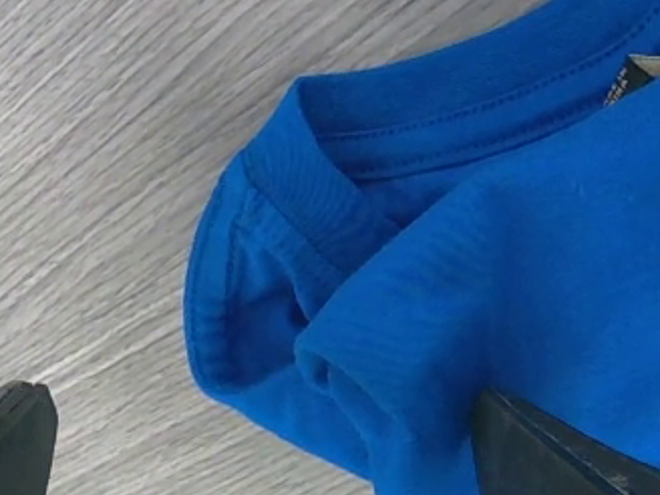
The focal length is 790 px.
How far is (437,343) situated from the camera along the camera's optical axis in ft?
0.455

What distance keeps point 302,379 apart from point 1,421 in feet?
0.225

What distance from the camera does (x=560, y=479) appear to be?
0.106 metres

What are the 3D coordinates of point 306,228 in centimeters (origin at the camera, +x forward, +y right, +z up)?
(17.3, -0.5, 0.4)

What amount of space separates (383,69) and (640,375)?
0.085 metres

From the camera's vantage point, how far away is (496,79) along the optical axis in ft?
0.572

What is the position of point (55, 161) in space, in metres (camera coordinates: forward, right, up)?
(0.212, -0.075, 0.023)

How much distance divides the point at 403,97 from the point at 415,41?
13 millimetres

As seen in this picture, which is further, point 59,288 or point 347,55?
point 59,288

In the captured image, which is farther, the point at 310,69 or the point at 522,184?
the point at 310,69

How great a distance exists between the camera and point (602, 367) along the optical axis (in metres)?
0.137

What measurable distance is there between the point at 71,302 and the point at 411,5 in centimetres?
12.0

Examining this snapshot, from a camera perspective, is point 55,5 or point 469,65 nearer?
point 469,65

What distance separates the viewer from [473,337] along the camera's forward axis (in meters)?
0.140

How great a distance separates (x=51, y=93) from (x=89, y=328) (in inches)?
2.55

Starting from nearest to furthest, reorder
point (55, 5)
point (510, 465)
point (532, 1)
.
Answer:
point (510, 465)
point (532, 1)
point (55, 5)

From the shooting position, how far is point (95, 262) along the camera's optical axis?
0.701 ft

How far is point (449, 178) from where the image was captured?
17.8 cm

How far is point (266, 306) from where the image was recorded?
0.607 ft

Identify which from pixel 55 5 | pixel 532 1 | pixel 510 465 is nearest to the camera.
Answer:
pixel 510 465

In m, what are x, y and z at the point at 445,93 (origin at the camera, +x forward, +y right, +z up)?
(0.178, 0.025, 0.033)

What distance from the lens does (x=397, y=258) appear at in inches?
5.68

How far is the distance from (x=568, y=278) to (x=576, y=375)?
0.056 feet
